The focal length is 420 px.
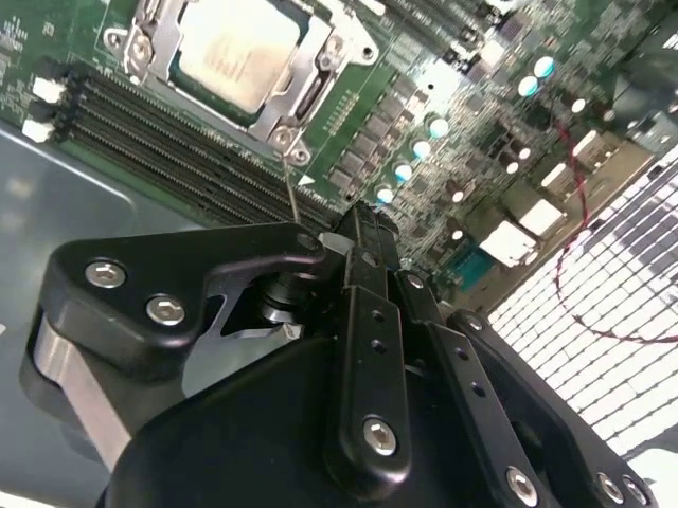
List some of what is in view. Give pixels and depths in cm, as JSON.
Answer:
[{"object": "cpu cover", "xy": [307, 90], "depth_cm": 18.5}]

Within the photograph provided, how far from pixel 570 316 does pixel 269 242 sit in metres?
0.132

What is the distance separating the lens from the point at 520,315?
0.628 feet

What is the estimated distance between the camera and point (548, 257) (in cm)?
19.3

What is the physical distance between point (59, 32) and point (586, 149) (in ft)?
0.775

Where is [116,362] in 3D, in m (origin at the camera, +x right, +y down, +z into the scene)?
(-0.035, 0.018, 0.066)

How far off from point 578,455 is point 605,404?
0.073m

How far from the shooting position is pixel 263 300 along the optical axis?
10.7 cm

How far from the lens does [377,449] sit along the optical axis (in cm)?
6.1

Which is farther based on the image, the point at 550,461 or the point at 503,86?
the point at 503,86

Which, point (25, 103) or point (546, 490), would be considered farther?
point (25, 103)

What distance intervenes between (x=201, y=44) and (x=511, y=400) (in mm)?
172

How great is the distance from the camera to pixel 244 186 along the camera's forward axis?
0.213 m

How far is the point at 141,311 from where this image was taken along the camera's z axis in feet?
0.219

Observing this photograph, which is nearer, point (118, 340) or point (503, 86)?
point (118, 340)

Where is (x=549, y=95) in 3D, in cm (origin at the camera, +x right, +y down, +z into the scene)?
(9.6, -7.1, 18.9)

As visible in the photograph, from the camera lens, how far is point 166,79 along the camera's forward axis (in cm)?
18.2

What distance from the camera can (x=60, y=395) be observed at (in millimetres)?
74
